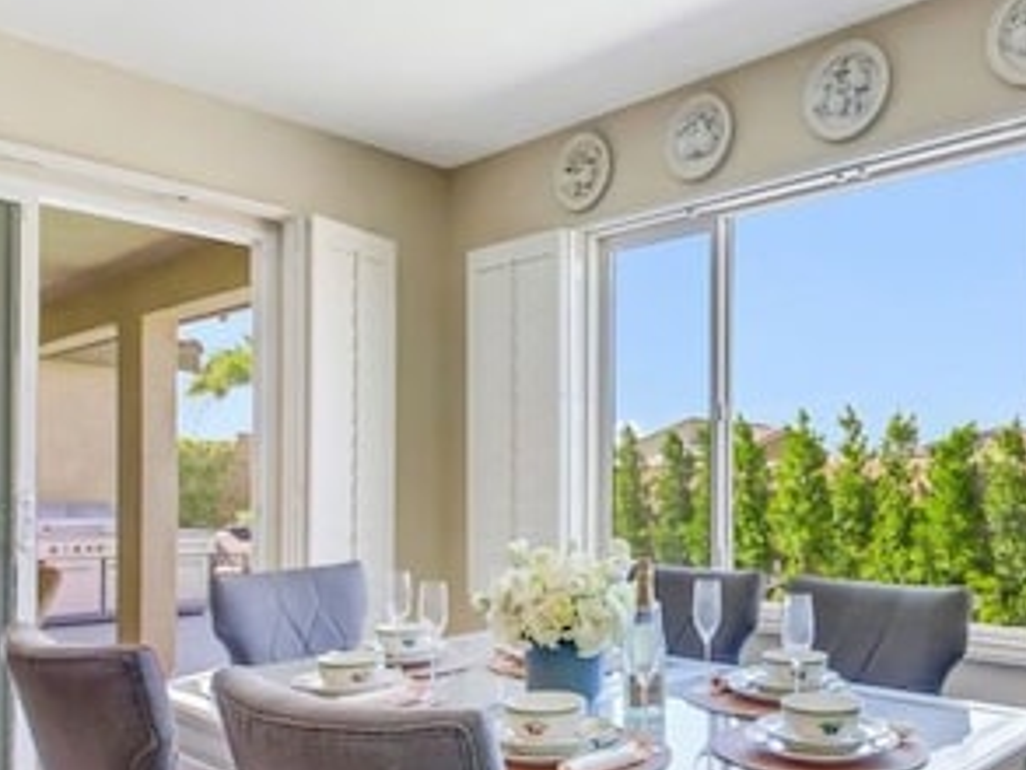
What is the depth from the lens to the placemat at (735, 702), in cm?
200.6
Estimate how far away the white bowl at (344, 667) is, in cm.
199.1
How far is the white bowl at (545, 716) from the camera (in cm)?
166.1
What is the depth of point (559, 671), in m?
1.906
